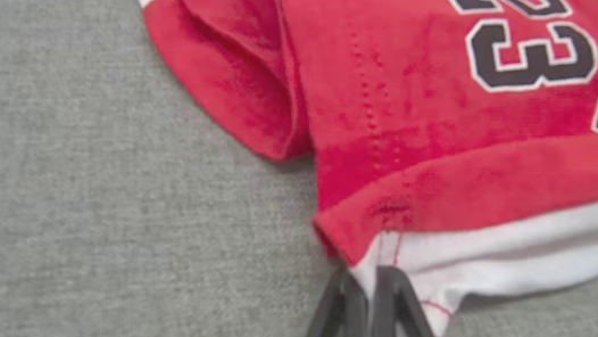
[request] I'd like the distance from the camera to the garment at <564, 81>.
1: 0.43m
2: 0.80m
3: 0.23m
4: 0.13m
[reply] 4
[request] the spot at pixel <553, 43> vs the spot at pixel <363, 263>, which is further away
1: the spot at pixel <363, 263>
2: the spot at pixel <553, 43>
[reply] 2
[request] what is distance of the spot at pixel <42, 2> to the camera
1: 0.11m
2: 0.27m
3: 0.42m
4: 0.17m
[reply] 4
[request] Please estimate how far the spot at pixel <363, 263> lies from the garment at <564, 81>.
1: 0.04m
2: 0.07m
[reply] 2
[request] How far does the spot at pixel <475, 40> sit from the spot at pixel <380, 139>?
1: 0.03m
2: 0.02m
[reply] 1
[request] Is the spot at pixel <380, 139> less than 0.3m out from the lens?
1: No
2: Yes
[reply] 2
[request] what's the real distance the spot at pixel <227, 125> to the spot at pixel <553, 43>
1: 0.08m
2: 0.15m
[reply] 1
